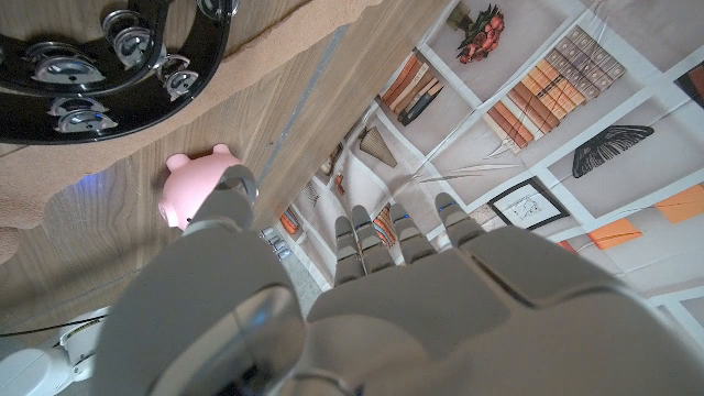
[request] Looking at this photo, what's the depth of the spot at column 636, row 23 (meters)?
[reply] It's 0.373 meters away.
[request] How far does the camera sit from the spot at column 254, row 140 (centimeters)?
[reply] About 47.5 centimeters from the camera.
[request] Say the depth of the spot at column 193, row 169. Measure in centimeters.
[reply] Close to 37.5 centimeters.
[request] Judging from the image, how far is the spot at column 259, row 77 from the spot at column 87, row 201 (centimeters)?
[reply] The distance is about 29.1 centimeters.
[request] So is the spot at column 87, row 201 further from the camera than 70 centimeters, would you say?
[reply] no
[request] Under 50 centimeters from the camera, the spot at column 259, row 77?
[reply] yes
